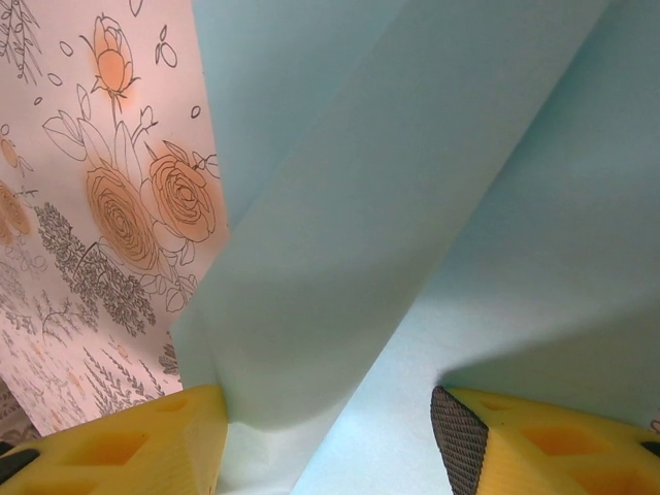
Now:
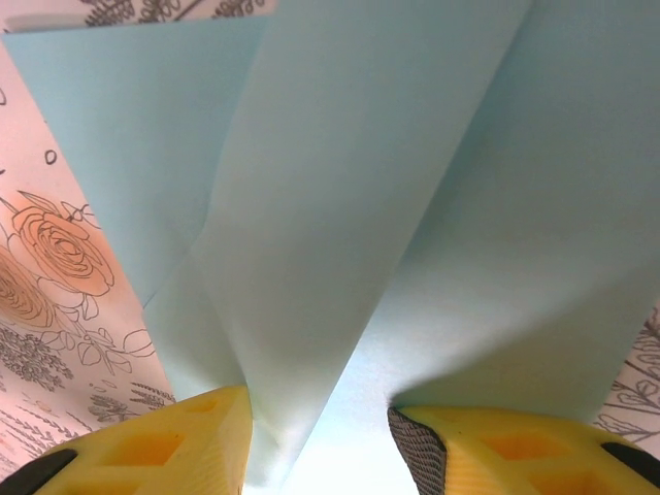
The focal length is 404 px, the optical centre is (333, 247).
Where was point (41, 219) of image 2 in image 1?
[173, 166]
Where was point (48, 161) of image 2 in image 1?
[193, 115]
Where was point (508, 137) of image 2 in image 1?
[582, 109]
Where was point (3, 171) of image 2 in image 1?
[156, 123]
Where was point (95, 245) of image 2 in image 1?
[208, 193]
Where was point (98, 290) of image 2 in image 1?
[199, 236]
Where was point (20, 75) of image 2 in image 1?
[193, 44]
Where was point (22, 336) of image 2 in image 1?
[125, 277]
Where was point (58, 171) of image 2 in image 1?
[198, 124]
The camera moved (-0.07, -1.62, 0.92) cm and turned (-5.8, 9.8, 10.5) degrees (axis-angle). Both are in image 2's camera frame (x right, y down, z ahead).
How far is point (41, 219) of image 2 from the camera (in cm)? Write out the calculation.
Match in image 1: (173, 166)
Lens distortion: small
With the camera's turn undone = (173, 166) rotated by (5.8, -9.8, -10.5) degrees = (63, 154)
Disparity in y = 154 - 219 = -65 px
Pixels from centre = 154 - 247 = -93 px
Depth = (focal length · move down - pixels from centre · move ahead) / disparity = (404 · (-1.62) - (-93) · 0.92) / (-65) = (-654.48 - (-85.56)) / (-65) = -568.92 / (-65) = 8.8 cm
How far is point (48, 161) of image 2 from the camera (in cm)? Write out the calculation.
Match in image 1: (193, 115)
Lens distortion: small
With the camera's turn undone = (193, 115) rotated by (5.8, -9.8, -10.5) degrees = (73, 93)
Disparity in y = 93 - 161 = -68 px
Pixels from centre = 93 - 247 = -154 px
Depth = (focal length · move down - pixels from centre · move ahead) / disparity = (404 · (-1.62) - (-154) · 0.92) / (-68) = (-654.48 - (-141.68)) / (-68) = -512.8 / (-68) = 7.5 cm
